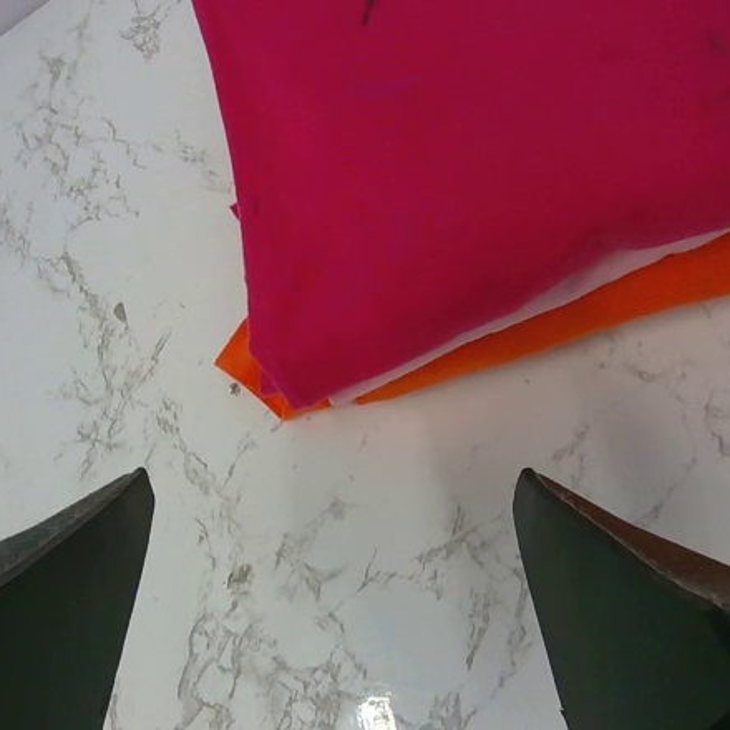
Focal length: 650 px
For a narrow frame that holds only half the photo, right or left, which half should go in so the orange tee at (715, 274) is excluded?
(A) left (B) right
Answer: A
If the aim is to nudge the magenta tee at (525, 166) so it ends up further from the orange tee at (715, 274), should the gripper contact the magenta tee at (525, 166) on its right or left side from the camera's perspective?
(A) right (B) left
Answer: A
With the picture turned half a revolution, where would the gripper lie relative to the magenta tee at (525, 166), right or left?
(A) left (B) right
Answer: B
